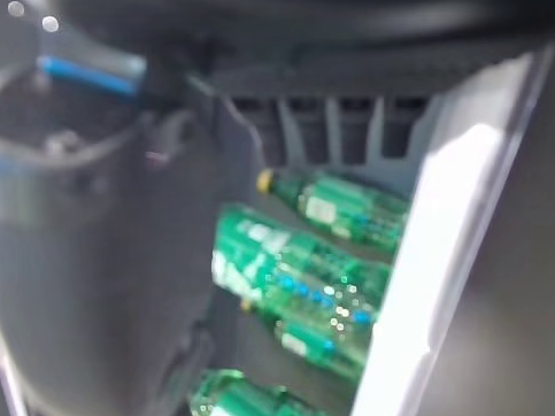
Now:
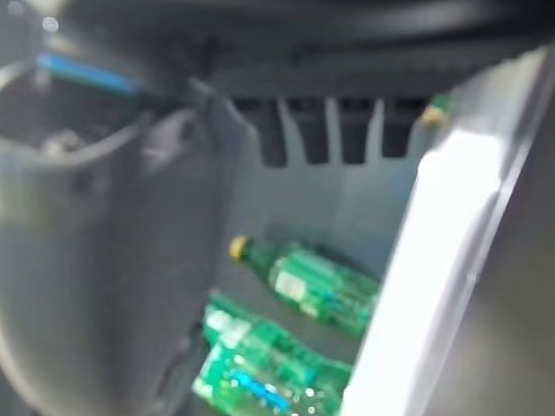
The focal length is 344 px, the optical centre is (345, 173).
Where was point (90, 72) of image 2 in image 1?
moved
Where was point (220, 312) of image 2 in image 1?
[258, 225]
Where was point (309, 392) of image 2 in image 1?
[351, 288]
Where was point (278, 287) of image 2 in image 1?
[309, 213]
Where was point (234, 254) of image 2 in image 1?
[263, 188]
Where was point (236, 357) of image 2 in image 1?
[279, 264]
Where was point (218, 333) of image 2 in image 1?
[260, 243]
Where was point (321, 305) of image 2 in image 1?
[352, 226]
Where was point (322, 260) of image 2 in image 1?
[349, 184]
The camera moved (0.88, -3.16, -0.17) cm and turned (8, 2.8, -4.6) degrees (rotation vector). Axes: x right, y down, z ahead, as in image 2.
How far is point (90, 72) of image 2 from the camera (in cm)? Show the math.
Match in image 1: it moved, so can't triangulate
Depth by eye ≈ 6.2 cm
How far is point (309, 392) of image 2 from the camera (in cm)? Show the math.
Match in image 1: (351, 288)
Lens distortion: small
With the camera's turn undone = (351, 288) rotated by (-8, -2.8, 4.6) degrees = (322, 344)
Disparity in y = 344 - 392 = -48 px
Pixels from centre = 344 - 173 = 171 px
Depth = (focal length · move down - pixels from centre · move ahead) / disparity = (344 · (-3.16) - 171 · (-0.17)) / (-48) = (-1087.04 - (-29.07)) / (-48) = -1057.97 / (-48) = 22.0 cm
